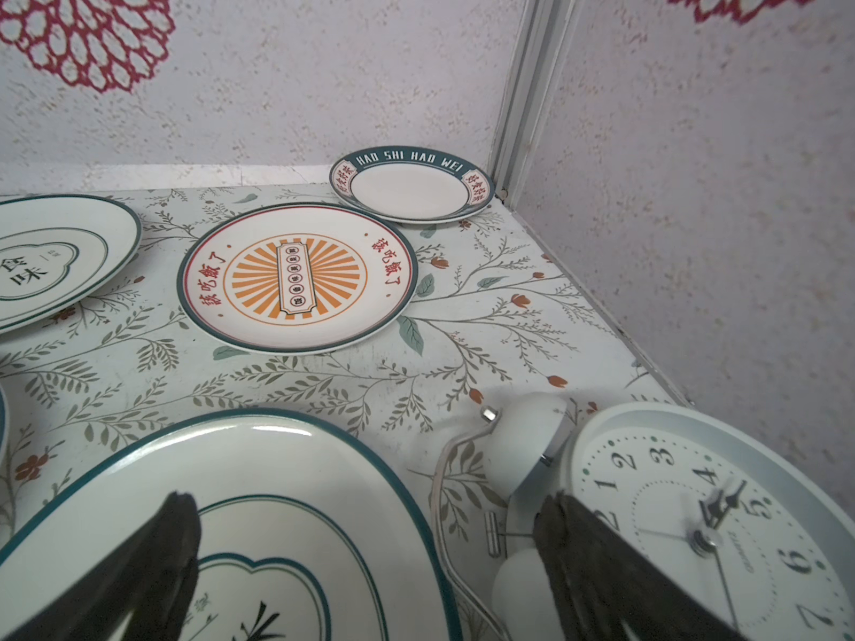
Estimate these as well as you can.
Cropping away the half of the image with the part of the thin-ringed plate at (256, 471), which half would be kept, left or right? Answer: right
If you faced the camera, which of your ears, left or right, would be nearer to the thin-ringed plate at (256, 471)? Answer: right
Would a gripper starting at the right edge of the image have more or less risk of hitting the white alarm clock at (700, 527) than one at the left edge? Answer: more
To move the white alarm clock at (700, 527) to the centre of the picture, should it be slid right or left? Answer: left
